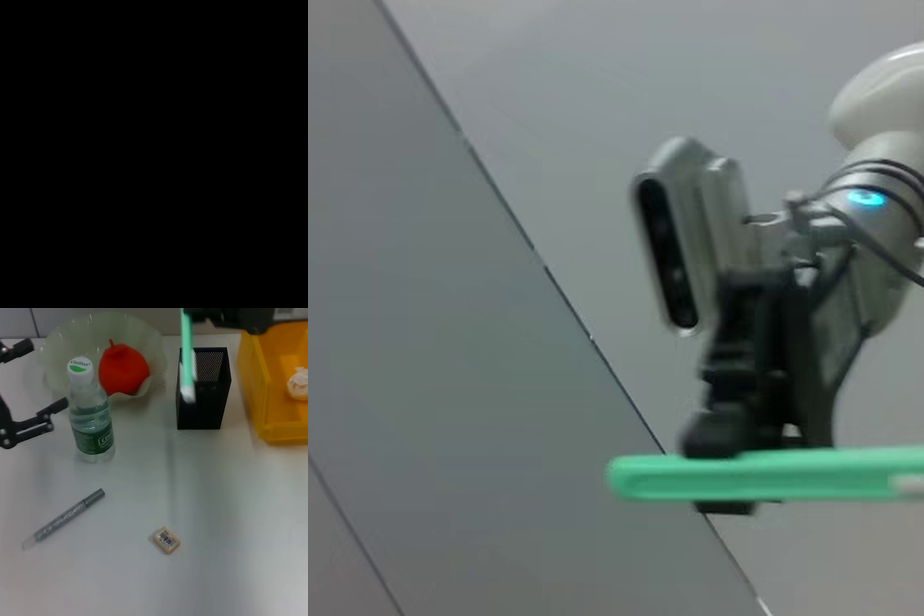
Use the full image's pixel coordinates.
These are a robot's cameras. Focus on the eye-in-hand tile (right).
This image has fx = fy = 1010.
**Range to point [484, 364]?**
80.6 cm

**How far apart are point [706, 550] and point [426, 224] in real space, point to point?**
38.3 cm

**Which is farther away in this picture, point [466, 514] or point [785, 57]?**
Point [785, 57]

**How far away from the viewer does point [706, 550] sit?**
91.7 cm

